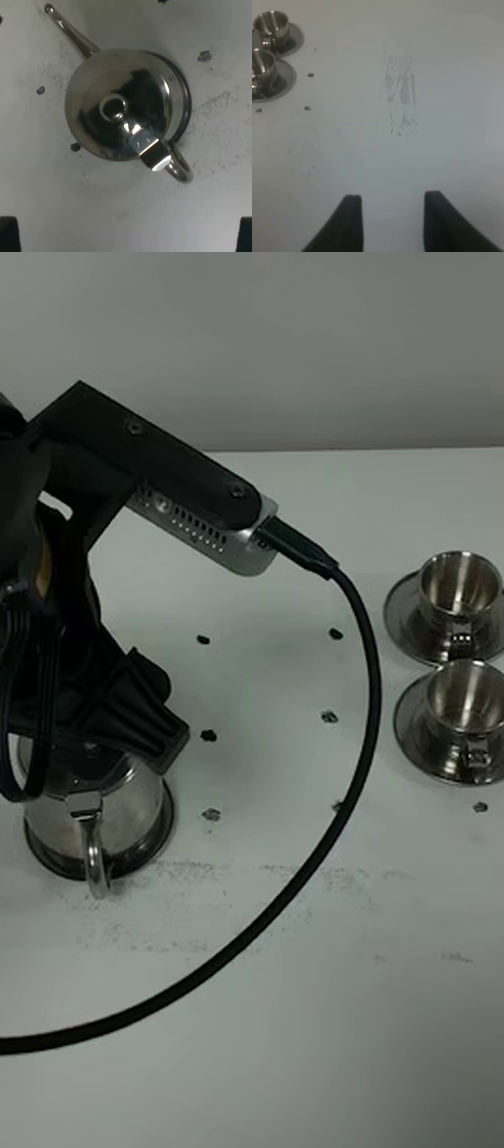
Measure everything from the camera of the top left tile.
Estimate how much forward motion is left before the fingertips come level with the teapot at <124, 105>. Depth-wise, along the approach, the teapot at <124, 105> lies in front of the fingers by 4.1 in.
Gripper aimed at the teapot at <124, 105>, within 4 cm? Yes.
